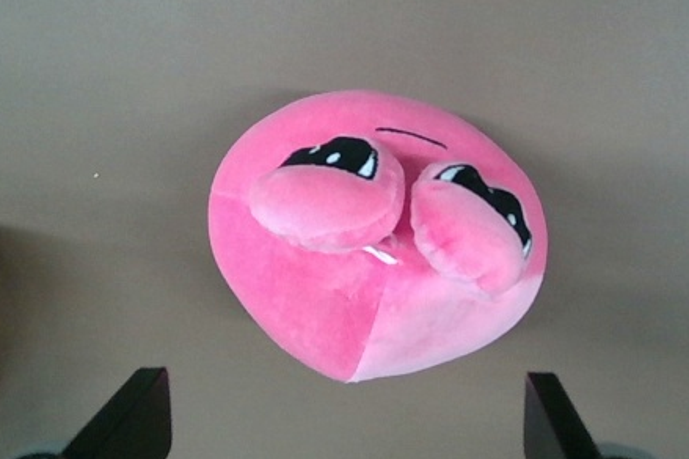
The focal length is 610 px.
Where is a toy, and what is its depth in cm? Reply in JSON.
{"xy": [379, 235], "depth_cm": 22.3}
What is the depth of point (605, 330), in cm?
41.5
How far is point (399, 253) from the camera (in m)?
0.260
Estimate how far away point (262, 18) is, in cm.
38.1
